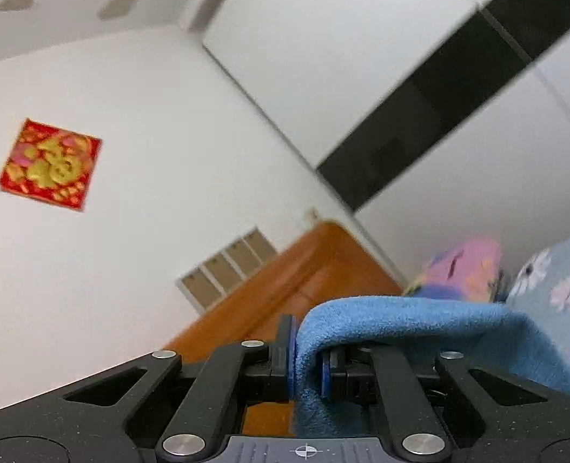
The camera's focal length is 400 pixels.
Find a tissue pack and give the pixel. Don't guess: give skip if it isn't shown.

skip

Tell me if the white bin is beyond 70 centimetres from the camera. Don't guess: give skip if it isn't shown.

skip

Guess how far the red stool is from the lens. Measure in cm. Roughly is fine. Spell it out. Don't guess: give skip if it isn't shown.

skip

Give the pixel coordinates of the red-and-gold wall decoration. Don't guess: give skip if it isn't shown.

(49, 163)

